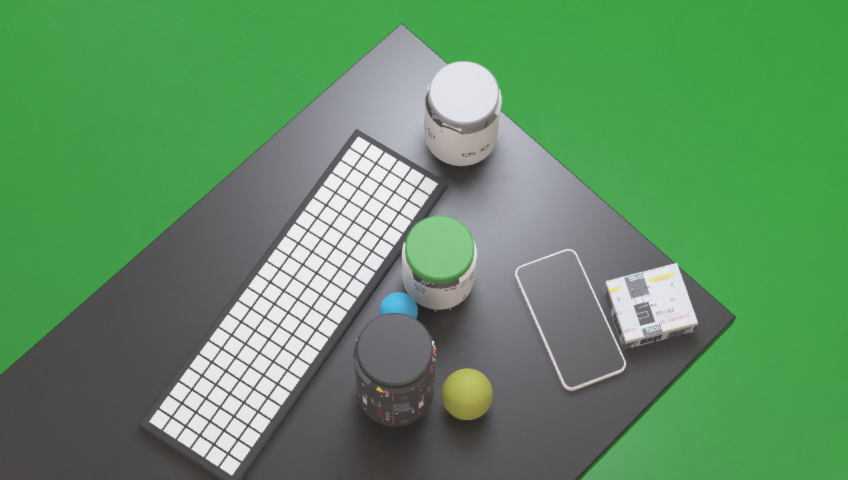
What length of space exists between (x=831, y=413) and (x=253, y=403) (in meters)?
1.183

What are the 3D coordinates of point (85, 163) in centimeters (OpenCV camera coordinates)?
(-56.9, -12.9, 287.1)

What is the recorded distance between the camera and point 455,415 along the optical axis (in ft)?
6.151

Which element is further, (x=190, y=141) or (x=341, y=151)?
(x=190, y=141)

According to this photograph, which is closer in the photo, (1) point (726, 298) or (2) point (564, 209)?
(2) point (564, 209)

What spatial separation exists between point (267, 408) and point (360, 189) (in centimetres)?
28.4

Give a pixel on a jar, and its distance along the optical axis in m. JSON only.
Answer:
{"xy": [394, 369], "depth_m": 1.771}

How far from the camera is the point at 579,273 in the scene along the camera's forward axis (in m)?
1.964

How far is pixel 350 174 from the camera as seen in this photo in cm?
199.8

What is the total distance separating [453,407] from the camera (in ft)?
6.124

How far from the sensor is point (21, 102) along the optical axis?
291.3 centimetres

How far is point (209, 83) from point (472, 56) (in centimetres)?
45.5

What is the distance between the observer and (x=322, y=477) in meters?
1.878

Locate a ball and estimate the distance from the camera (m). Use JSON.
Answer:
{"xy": [467, 394], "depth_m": 1.858}

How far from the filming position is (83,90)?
2.923 m

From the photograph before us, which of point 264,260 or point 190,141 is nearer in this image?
point 264,260

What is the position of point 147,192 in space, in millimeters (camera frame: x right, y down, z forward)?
(-462, -79, 2853)

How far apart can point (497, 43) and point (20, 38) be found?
826mm

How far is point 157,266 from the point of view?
6.462 feet
